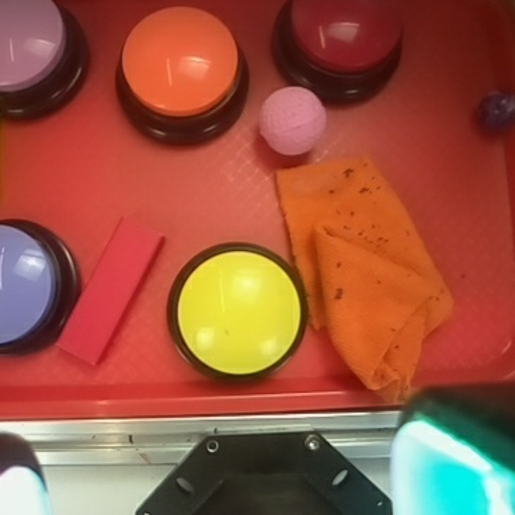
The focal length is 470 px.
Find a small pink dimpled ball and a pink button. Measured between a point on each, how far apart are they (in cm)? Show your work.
Small pink dimpled ball: at (292, 121), depth ≈ 27.5 cm
Pink button: at (14, 47), depth ≈ 27.2 cm
Gap in the image plane ≈ 17.5 cm
Depth gap = 27.5 - 27.2 = 0.3 cm
Total distance = √(gap in the image plane² + depth gap²) = √(17.5² + 0.3²) = 17.5 cm
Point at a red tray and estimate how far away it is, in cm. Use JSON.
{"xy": [236, 191], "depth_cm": 29.7}
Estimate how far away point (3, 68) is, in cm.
27.2
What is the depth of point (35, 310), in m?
0.263
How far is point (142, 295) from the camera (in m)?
0.290
